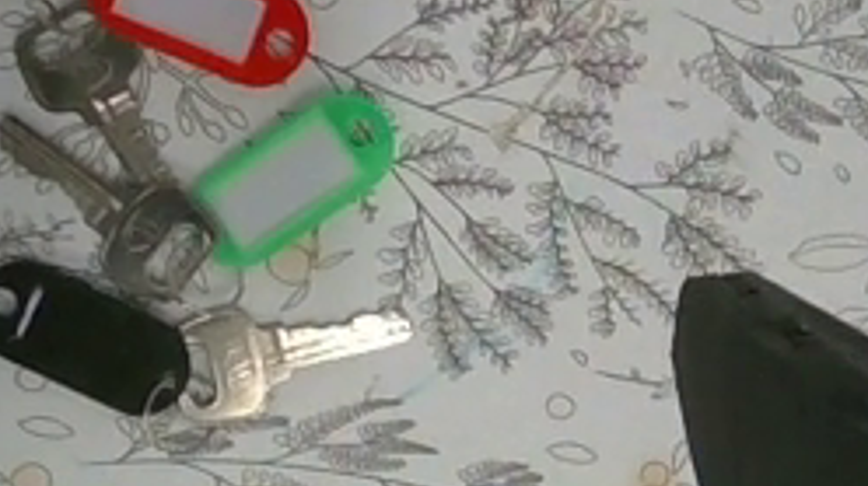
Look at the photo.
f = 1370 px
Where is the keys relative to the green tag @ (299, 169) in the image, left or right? left
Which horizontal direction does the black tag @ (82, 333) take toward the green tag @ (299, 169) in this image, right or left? right
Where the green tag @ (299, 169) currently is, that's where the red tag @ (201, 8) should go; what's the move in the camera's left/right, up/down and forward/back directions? 2.1 cm right, then 3.4 cm down, then 0.5 cm forward
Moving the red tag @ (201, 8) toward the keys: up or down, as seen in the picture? down
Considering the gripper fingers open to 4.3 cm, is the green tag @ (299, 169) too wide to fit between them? no
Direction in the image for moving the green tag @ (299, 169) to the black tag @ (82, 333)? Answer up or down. down
